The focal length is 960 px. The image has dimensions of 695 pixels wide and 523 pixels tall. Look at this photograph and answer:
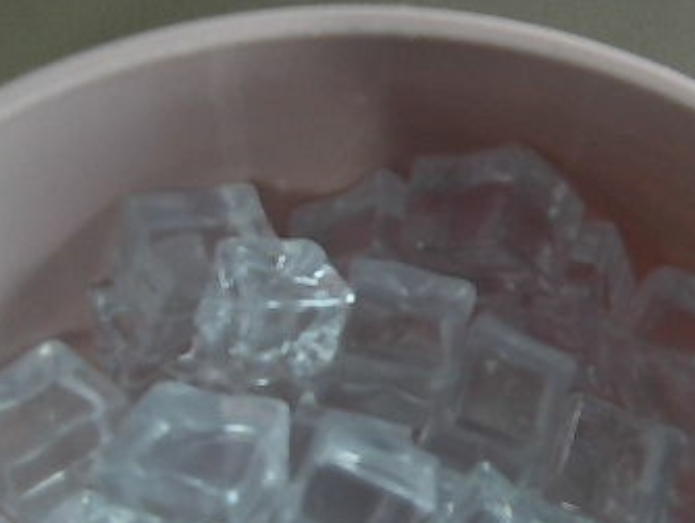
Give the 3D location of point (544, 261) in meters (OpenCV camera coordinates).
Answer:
(0.035, 0.000, 0.167)

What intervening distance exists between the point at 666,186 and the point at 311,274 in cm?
5.9

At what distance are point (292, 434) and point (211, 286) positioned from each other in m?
0.03

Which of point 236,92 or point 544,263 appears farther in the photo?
point 544,263

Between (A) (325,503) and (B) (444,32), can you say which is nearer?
(B) (444,32)

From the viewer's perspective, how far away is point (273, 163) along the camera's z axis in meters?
0.17

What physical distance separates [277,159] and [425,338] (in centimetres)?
4.0

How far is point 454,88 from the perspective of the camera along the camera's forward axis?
135mm

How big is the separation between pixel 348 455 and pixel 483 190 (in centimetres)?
5.0

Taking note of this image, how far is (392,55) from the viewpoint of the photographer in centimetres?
12.5

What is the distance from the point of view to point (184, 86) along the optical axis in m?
0.13

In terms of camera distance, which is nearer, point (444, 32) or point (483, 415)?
point (444, 32)

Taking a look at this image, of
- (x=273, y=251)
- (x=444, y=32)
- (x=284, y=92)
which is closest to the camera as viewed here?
(x=444, y=32)

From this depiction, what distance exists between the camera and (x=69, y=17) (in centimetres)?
22.1

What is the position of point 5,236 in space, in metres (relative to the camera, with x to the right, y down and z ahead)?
(-0.053, -0.004, 0.155)

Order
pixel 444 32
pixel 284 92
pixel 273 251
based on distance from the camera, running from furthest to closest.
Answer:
1. pixel 273 251
2. pixel 284 92
3. pixel 444 32

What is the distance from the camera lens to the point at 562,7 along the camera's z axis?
21.1cm

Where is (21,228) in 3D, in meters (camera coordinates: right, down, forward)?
(-0.051, -0.005, 0.157)

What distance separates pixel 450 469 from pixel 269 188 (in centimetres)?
6.0

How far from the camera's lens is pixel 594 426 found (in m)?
0.17

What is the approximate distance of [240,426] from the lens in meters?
0.16

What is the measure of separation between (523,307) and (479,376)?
14mm

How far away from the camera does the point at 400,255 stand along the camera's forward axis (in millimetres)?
167
